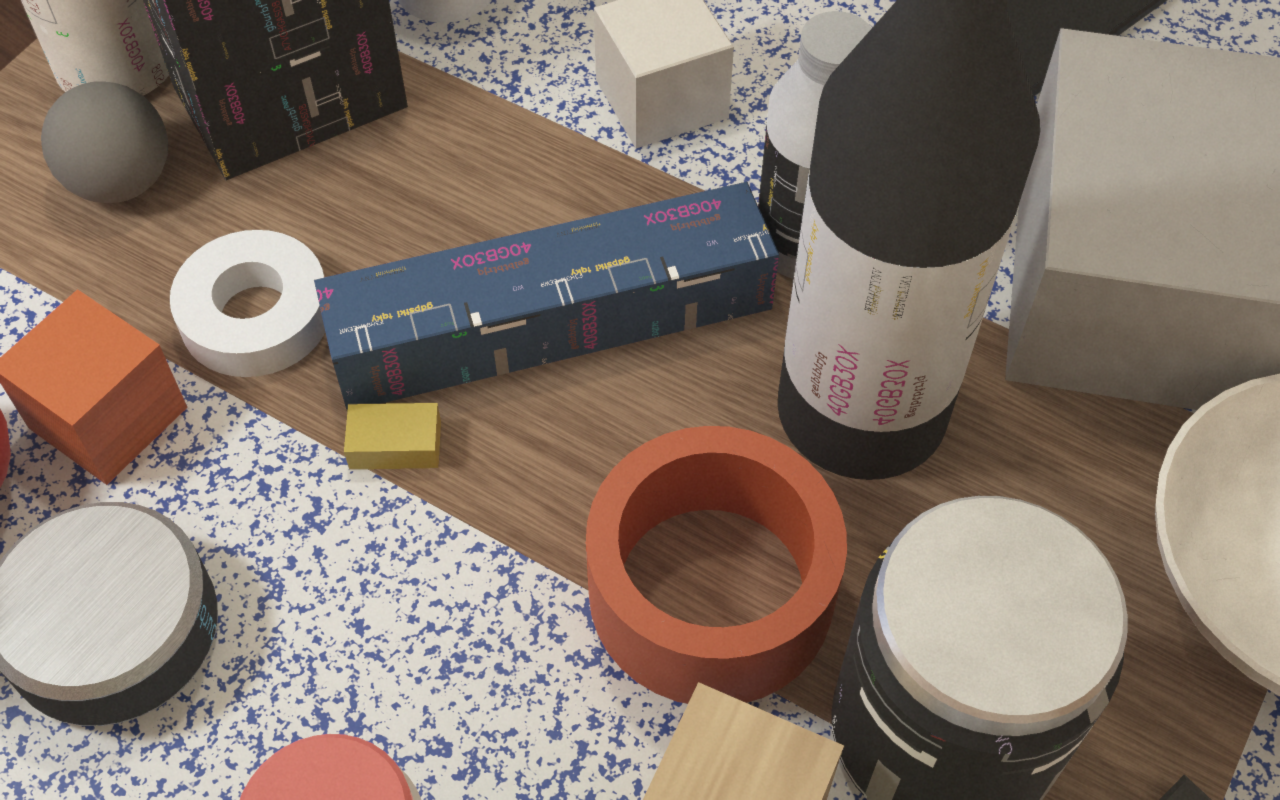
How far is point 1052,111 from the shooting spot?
68.8 cm

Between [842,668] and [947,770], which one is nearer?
[947,770]

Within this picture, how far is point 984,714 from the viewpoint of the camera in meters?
0.496

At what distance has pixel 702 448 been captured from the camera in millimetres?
628

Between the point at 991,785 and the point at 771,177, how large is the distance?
284 mm

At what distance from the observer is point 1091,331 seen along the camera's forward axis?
0.661 metres

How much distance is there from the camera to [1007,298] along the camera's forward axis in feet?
2.388

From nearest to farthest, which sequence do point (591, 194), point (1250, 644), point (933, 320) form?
1. point (933, 320)
2. point (1250, 644)
3. point (591, 194)

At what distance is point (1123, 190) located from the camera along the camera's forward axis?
0.654 meters

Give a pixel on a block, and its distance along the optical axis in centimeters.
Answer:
[91,386], 64.2 centimeters

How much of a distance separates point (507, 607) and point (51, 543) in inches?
7.16

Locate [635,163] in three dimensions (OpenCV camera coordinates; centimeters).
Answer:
(-0.2, -11.6, 77.1)

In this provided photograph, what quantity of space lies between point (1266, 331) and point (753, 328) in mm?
218

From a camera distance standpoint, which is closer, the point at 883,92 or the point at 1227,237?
the point at 883,92

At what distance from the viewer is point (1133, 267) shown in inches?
24.91

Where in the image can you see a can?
[104,613]

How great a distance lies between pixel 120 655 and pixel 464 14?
39.0 centimetres

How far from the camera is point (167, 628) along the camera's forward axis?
599 millimetres

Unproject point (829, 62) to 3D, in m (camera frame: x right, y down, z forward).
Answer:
(0.076, -0.135, 0.628)
